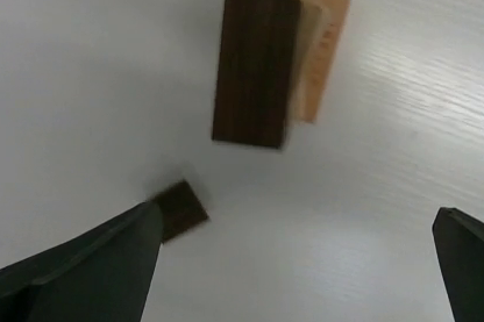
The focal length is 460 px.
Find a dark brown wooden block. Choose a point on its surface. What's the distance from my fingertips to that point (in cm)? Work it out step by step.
Where the fingertips would meet: at (294, 217), depth ≈ 14.9 cm
Dark brown wooden block: at (262, 22), depth ≈ 17.4 cm
Forward = object depth − fingertip depth = 17.4 − 14.9 = 2.5 cm
Right of the fingertips ≈ -1.3 cm
Down from the fingertips ≈ -7.0 cm
Straight-line distance = √(forward² + right² + down²) = √(2.5² + (-1.3)² + (-7.0)²) = 7.5 cm
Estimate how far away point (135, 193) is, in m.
0.298
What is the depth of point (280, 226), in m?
0.296
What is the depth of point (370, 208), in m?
0.290
